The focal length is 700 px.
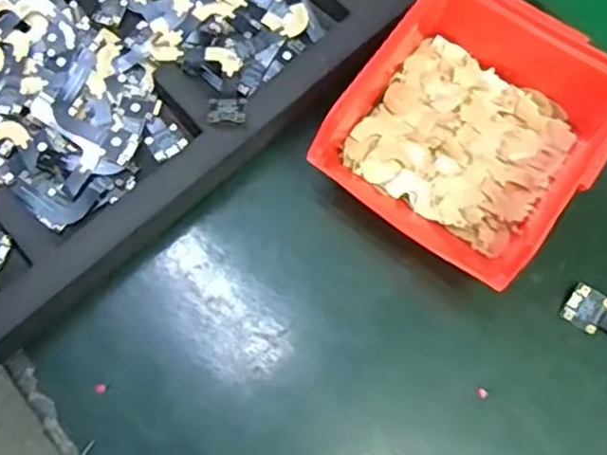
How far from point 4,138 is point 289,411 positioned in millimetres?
223

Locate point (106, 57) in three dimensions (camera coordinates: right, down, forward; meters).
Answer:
(-0.120, -0.104, 0.414)

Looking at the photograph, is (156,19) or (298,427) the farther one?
(156,19)

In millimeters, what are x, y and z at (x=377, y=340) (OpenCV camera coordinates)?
(38, 60, 390)

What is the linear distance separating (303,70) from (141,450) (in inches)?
8.87

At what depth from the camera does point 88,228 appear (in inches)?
14.37

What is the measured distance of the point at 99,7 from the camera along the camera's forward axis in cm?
42.9

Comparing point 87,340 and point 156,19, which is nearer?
point 87,340

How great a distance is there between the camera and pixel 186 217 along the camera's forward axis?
0.40 meters

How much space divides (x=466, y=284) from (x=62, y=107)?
0.25 meters

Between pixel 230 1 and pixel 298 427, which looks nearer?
pixel 298 427

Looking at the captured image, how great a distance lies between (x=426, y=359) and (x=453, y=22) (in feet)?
0.66

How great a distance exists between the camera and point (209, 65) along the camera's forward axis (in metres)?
0.42

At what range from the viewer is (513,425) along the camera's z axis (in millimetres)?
384

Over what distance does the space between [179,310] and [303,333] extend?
0.07 meters

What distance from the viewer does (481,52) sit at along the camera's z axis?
0.43 m

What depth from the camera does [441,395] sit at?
0.39 metres

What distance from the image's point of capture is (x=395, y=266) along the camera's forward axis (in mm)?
403

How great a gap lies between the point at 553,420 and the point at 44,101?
329mm

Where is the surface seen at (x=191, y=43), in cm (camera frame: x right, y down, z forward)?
(-6.9, -11.4, 42.3)

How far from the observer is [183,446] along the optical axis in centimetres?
36.7
